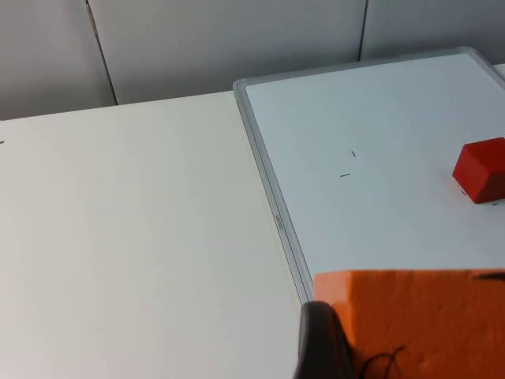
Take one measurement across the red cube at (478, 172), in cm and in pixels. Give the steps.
Actual span ≈ 6.8 cm
Opposite edges: (478, 142), (478, 203)
Span in pixels = 203 - 142 = 61 px
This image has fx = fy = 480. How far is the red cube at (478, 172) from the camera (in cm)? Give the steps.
Depth = focal length · actual span / span in pixels = 480 · 6.8 / 61 = 53.5 cm
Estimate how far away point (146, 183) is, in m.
0.601
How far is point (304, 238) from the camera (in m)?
0.526
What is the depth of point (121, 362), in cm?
44.1
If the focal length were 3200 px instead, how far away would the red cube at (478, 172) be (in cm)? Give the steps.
Depth = focal length · actual span / span in pixels = 3200 · 6.8 / 61 = 356.7 cm
